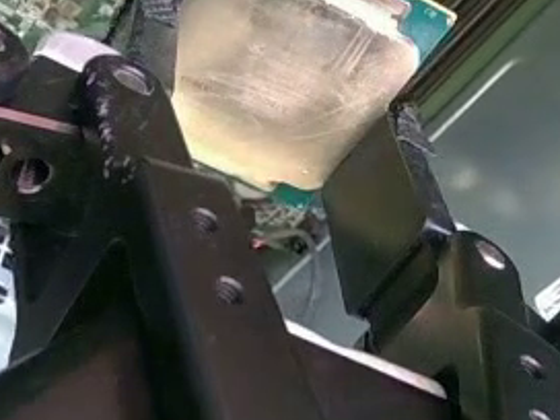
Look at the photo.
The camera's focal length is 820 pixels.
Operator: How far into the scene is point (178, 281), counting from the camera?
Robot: Roughly 3.0 inches.
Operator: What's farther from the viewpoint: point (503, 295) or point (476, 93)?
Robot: I'd go with point (476, 93).
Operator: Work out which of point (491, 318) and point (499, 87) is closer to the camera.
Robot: Point (491, 318) is closer.
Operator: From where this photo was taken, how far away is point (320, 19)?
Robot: That's 5.4 inches.
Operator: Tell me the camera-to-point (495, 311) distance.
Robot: Close to 4.2 inches.
